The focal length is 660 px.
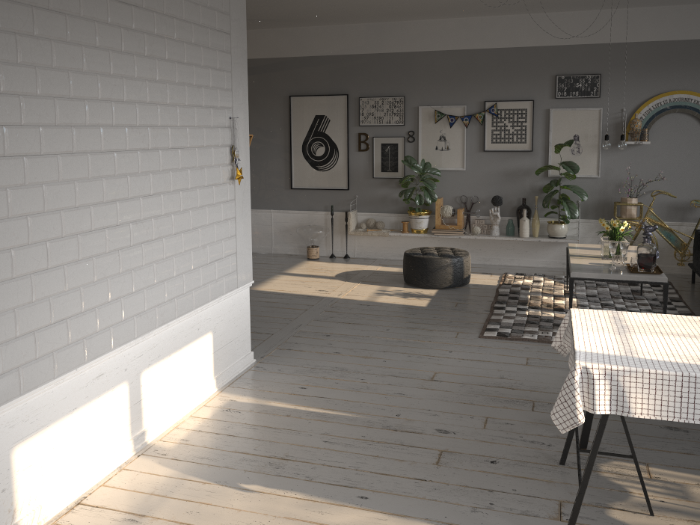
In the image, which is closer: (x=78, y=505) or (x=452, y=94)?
(x=78, y=505)

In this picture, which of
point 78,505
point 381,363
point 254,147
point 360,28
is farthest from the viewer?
point 254,147

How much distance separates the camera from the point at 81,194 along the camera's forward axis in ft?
9.68

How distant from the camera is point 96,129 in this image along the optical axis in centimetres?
301

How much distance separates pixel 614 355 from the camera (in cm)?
257

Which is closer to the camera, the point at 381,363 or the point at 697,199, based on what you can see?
the point at 381,363

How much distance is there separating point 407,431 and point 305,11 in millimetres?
5229

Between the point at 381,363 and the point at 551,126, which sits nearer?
the point at 381,363

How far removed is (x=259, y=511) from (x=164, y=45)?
2.37 meters

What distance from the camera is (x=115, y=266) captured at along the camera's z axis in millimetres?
3223

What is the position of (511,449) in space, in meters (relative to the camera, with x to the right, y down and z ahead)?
(0.83, 0.97, 3.52)

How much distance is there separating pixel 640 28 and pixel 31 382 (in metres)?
7.11

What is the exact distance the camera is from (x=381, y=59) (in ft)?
26.7

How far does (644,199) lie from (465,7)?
300 cm

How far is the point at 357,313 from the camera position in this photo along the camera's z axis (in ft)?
19.9

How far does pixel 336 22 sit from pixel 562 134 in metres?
3.06

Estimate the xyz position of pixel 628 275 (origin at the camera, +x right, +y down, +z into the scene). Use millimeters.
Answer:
(2189, 100, 5232)

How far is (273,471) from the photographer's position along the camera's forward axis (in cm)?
332

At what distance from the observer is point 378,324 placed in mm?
5717

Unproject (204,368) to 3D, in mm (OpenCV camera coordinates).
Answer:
(-906, 655, 4185)

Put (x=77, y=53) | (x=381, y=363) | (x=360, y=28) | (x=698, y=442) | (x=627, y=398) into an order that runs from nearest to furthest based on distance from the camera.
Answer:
(x=627, y=398) → (x=77, y=53) → (x=698, y=442) → (x=381, y=363) → (x=360, y=28)

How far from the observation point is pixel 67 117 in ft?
9.27

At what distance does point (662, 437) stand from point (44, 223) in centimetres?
327
